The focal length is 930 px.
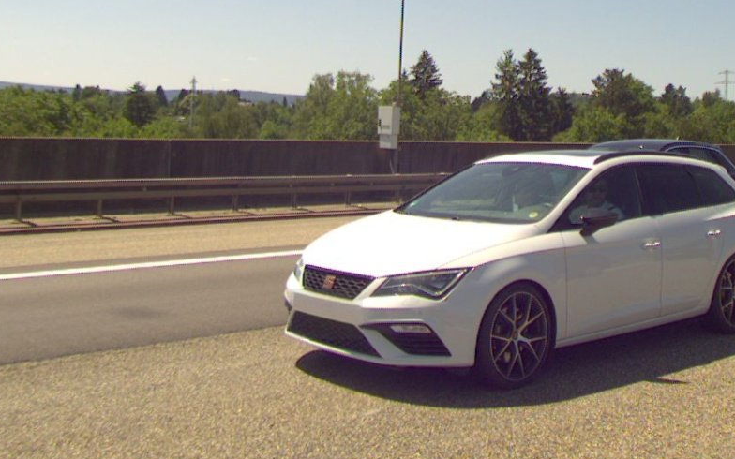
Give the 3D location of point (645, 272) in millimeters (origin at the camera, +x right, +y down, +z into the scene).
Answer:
(1947, 286, 6527)

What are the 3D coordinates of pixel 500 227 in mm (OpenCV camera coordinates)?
(842, -16, 5929)

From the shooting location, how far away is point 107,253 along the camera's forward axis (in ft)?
39.8

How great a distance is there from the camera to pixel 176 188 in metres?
16.5

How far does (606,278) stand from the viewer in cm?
624

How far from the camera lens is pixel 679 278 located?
6812 mm

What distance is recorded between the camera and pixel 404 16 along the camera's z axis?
2053 centimetres

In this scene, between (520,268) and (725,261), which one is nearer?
(520,268)

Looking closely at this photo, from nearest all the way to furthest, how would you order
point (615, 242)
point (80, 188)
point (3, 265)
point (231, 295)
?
point (615, 242)
point (231, 295)
point (3, 265)
point (80, 188)

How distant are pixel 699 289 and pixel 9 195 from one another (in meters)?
11.3

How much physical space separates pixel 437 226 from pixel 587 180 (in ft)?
3.73

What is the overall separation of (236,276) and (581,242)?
495 cm

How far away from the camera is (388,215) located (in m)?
6.69

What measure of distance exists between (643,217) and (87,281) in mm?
5762

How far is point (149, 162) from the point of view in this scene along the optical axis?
17448 mm

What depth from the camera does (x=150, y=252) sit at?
12343 mm

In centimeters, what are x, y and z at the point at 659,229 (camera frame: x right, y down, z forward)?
(210, 0, 666)

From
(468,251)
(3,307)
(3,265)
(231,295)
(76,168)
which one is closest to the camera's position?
(468,251)

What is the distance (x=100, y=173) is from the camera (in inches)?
665

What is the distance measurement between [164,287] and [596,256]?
4898mm

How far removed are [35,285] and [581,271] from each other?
597cm

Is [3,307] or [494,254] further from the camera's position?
[3,307]
